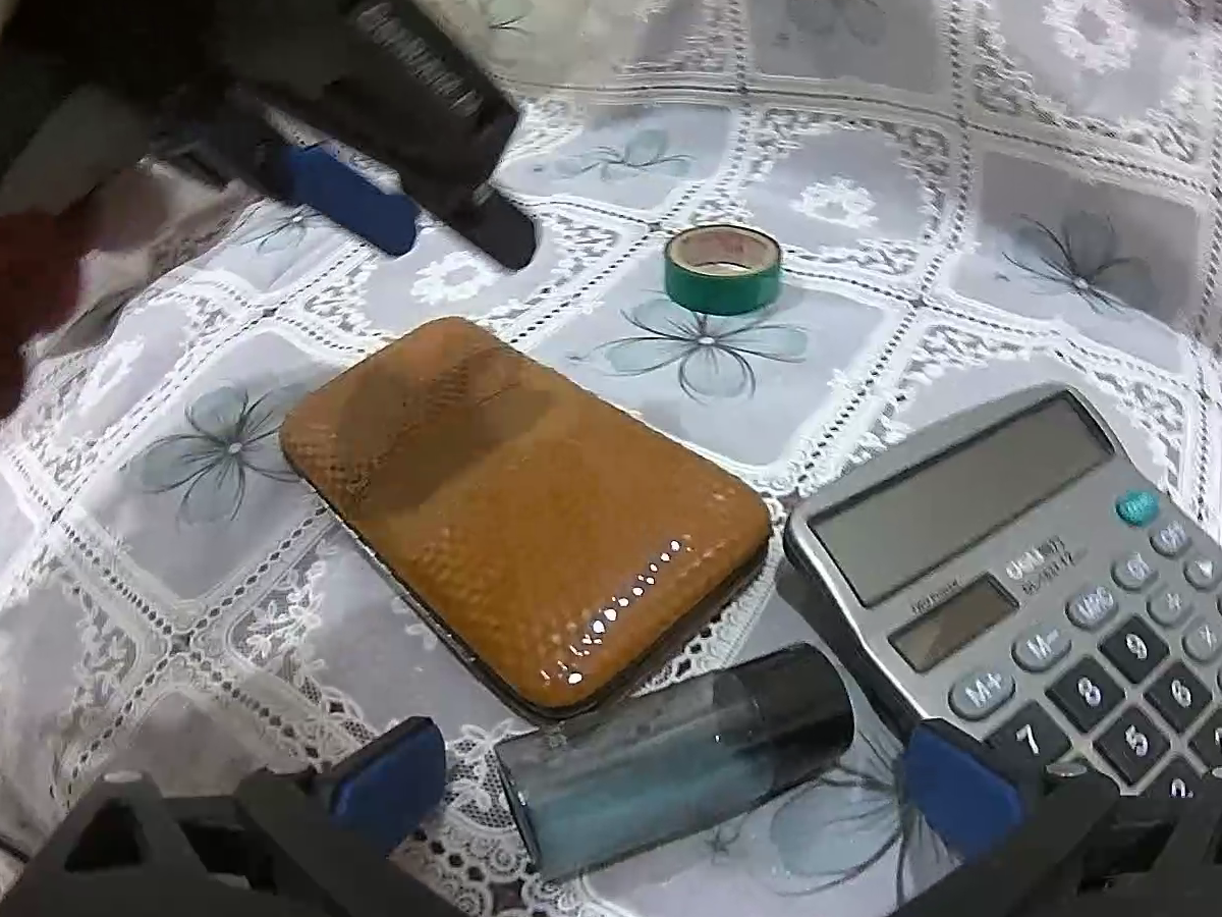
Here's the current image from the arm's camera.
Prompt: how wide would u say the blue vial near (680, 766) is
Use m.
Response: 0.026

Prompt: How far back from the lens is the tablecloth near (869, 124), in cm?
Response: 32.7

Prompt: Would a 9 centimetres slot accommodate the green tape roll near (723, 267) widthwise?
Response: yep

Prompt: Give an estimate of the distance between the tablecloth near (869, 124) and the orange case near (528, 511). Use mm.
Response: 273

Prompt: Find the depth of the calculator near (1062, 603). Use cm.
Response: 17.2

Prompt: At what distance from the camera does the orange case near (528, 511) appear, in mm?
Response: 190

